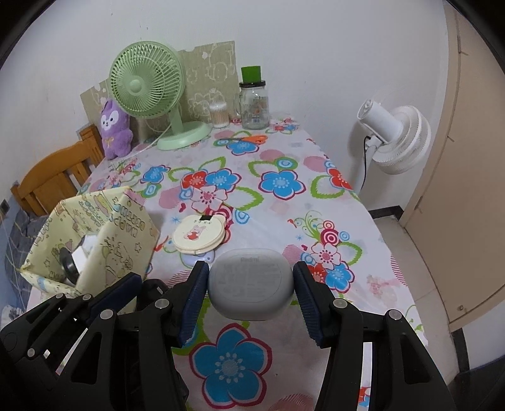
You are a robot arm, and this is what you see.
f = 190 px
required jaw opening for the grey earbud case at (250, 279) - 5.0 cm
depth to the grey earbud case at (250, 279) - 10.6 cm
